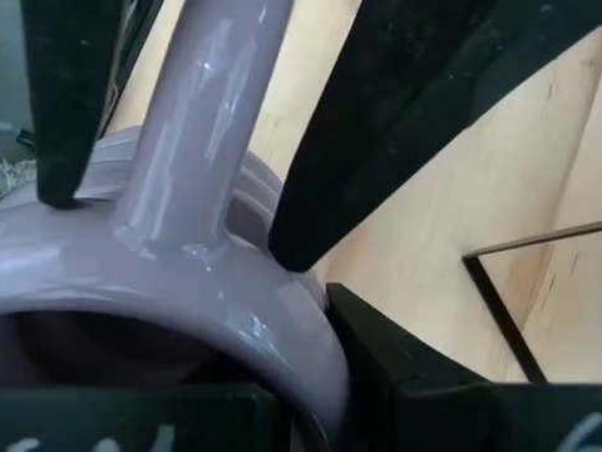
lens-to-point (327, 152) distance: 6.8 centimetres.
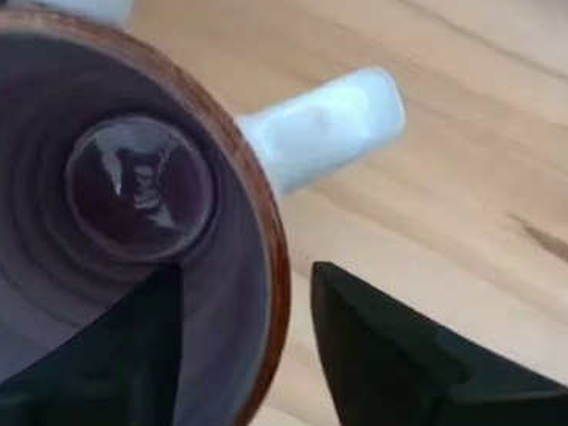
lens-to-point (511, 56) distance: 18.4 centimetres.
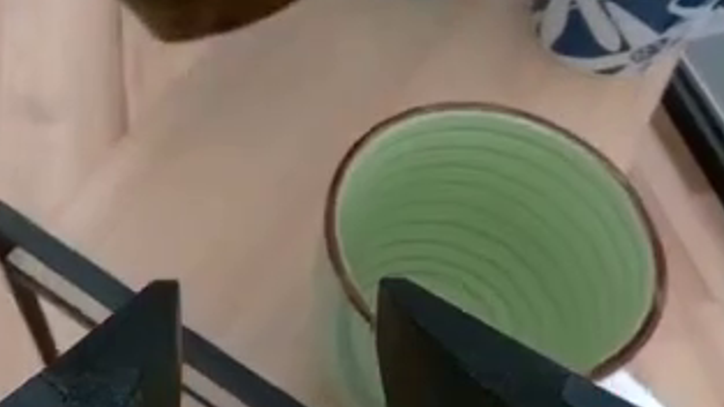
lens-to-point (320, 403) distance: 26.9 centimetres.
